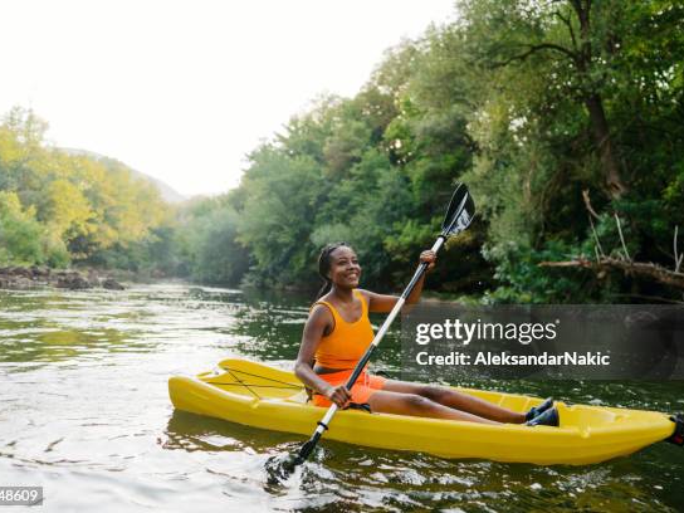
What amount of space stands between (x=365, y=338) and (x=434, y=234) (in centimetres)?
1615

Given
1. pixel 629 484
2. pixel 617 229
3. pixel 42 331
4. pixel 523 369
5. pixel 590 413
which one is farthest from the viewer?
pixel 617 229

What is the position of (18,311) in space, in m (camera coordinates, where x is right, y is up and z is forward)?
(-6.11, -1.03, 11.87)

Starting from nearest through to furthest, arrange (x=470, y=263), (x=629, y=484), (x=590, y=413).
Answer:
(x=629, y=484) → (x=590, y=413) → (x=470, y=263)

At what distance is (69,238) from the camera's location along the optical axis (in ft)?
125

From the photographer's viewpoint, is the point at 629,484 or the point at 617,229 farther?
the point at 617,229

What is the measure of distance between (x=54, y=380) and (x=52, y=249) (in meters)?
27.6

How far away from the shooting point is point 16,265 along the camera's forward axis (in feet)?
76.3

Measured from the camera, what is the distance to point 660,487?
338 centimetres

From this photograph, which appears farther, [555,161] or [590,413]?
[555,161]

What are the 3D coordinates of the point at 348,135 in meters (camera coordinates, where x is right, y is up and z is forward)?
(0.30, 5.30, 27.65)

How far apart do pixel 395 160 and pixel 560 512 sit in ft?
81.2

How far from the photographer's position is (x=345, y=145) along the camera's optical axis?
91.5 ft

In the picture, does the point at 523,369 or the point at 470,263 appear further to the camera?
the point at 470,263

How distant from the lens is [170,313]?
44.6ft

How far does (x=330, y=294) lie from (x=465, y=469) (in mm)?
1320

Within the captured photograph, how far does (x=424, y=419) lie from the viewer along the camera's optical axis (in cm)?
374

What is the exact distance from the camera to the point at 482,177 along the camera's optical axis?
1480 centimetres

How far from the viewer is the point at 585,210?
13.7 m

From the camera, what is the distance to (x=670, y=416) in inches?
143

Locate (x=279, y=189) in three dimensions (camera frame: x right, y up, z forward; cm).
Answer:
(-297, 321, 3021)

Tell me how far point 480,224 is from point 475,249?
154cm

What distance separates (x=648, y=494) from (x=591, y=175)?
34.9 feet
